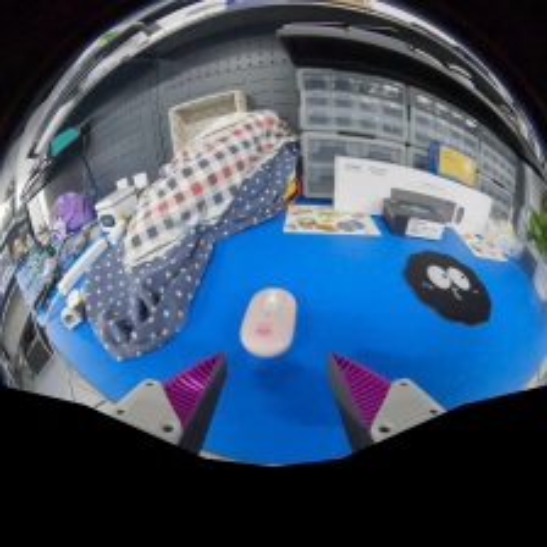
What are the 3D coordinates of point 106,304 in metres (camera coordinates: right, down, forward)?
(-0.305, 0.057, 0.294)

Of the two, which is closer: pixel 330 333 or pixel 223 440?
pixel 223 440

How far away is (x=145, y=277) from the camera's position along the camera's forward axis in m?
0.280

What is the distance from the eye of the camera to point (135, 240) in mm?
328

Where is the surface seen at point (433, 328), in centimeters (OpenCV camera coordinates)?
(22.3, 7.8, 22.8)

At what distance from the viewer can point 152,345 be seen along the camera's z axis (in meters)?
0.233

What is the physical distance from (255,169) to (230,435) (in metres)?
0.464

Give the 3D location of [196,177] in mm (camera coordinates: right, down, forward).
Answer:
(-144, -178, 351)

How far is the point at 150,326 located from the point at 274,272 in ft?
0.675

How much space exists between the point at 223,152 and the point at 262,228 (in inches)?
7.34

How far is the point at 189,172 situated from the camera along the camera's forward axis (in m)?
0.347

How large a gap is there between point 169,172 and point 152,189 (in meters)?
0.062

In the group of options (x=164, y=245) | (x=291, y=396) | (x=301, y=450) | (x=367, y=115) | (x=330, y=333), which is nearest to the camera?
(x=301, y=450)

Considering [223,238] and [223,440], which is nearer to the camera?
[223,440]

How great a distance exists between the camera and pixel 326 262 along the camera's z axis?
1.170 ft

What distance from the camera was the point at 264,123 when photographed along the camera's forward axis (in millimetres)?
436

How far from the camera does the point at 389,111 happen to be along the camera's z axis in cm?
35.5

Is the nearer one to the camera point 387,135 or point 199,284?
point 199,284

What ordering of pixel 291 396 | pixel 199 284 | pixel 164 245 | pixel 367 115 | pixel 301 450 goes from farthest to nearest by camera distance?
pixel 367 115 > pixel 164 245 > pixel 199 284 > pixel 291 396 > pixel 301 450

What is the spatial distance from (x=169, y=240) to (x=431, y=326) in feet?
1.506

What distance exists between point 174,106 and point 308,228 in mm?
709

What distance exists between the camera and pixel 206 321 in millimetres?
276

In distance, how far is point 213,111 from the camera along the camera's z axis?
549 mm
